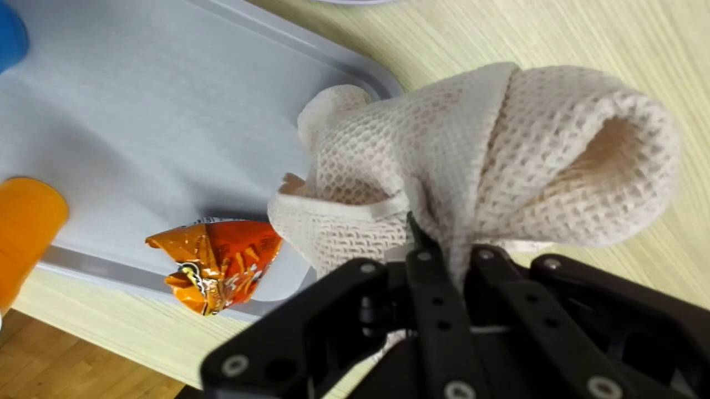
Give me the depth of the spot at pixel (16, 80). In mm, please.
308 millimeters or so.
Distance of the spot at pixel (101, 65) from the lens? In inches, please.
12.0 inches from the camera.
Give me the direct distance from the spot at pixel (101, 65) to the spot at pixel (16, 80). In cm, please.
I get 6.7 centimeters.
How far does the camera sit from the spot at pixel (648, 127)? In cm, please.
12.3 centimeters from the camera.
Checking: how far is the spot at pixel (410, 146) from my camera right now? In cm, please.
About 15.5 centimeters.
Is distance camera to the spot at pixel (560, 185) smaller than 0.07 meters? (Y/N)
N
